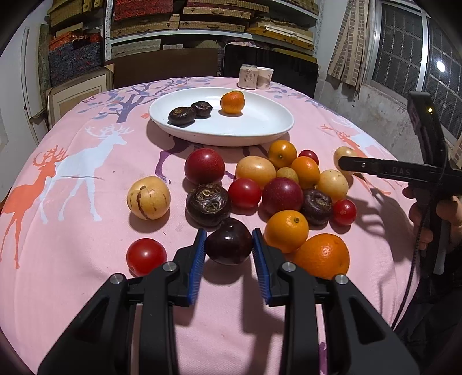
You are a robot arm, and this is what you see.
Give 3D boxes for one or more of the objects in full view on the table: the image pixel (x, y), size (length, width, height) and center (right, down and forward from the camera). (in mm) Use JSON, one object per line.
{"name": "yellow striped pepino melon", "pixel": [149, 198], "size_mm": [34, 33, 30], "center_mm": [-67, 13, 141]}
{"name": "red cherry tomato", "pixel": [244, 193], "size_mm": [28, 24, 20], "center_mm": [13, 8, 165]}

